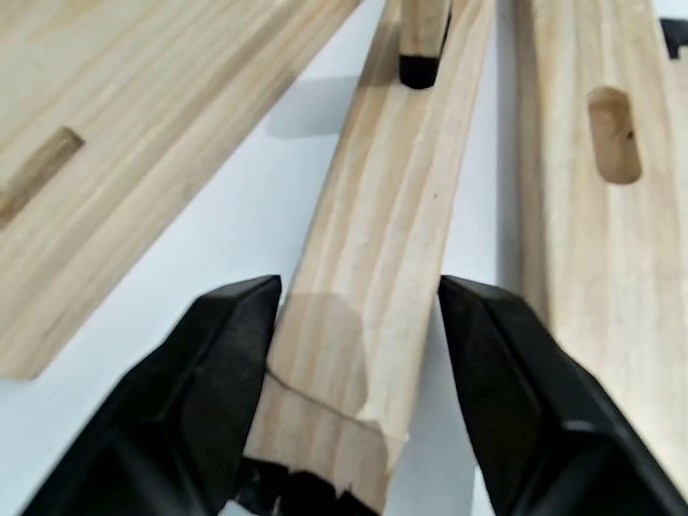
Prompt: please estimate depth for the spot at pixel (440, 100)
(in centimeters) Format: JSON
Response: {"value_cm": 10.4}

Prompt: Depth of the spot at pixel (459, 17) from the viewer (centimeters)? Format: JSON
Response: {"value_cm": 11.7}

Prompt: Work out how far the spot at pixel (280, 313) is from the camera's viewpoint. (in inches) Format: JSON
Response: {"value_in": 3.6}

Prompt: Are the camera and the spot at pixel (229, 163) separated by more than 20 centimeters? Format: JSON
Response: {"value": false}

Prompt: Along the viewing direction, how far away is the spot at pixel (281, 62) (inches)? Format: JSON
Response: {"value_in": 6.2}

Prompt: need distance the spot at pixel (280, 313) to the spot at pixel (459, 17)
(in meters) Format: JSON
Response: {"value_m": 0.121}

